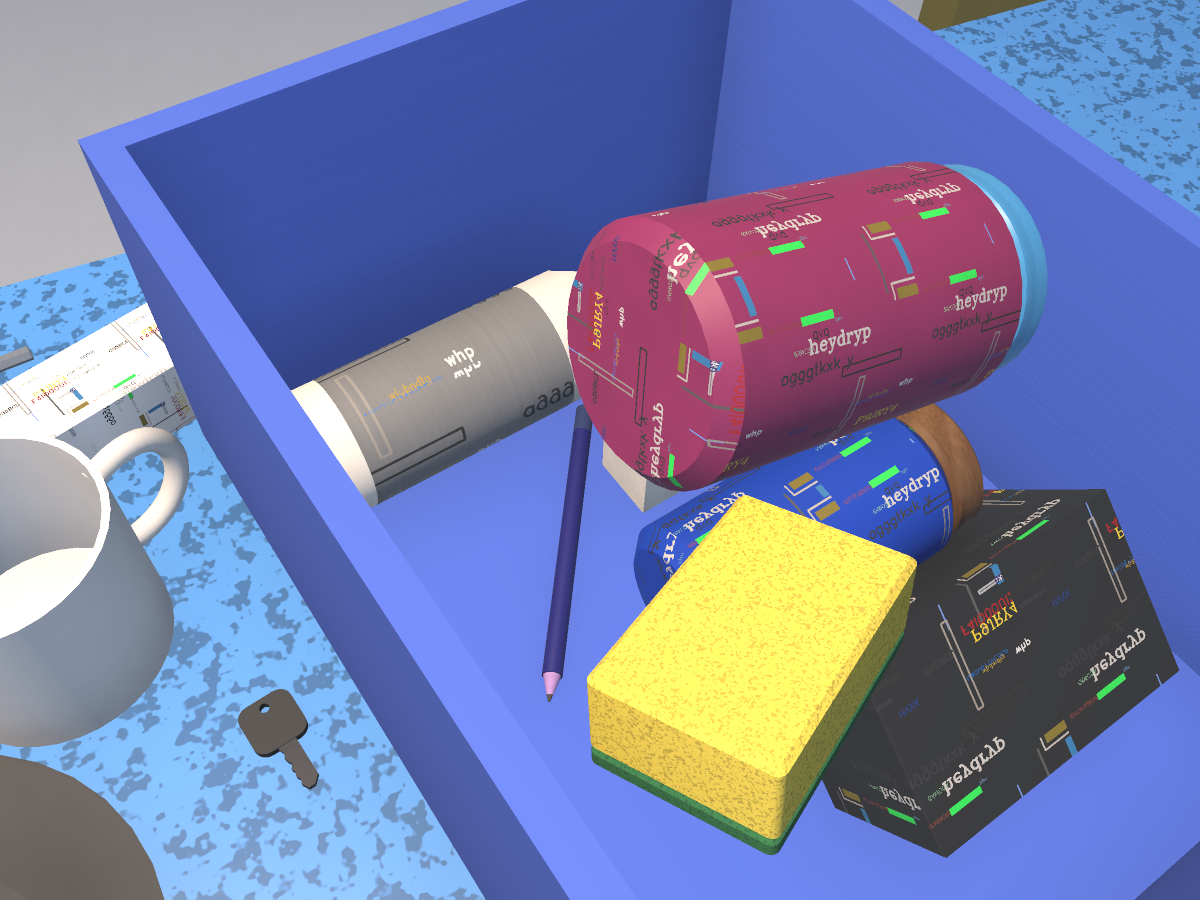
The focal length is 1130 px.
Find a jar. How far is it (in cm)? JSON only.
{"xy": [798, 315], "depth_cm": 31.2}
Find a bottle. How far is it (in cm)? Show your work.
Location: (447, 388)
Edge pixels: (431, 325), (488, 445)
Apparent size = sqrt((488 - 431)**2 + (445 - 325)**2) = 133 px
Real size ~ 5.8 cm
Distance from the camera = focal length * real size / apparent size = 1130 * 5.8 / 133 = 49.3 cm
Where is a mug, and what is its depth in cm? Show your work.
Location: (105, 605)
Edge pixels: (94, 456), (94, 730)
Apparent size = 730 - 456 = 274 px
Real size ~ 10.9 cm
Distance from the camera = focal length * real size / apparent size = 1130 * 10.9 / 274 = 45.0 cm
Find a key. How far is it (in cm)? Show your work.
Location: (279, 732)
Edge pixels: (264, 757), (306, 730)
Apparent size = sqrt((306 - 264)**2 + (757 - 730)**2) = 50 px
Real size ~ 1.8 cm
Distance from the camera = focal length * real size / apparent size = 1130 * 1.8 / 50 = 40.7 cm
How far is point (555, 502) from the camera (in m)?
0.510
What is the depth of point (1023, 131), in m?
0.415
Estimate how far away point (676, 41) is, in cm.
51.8
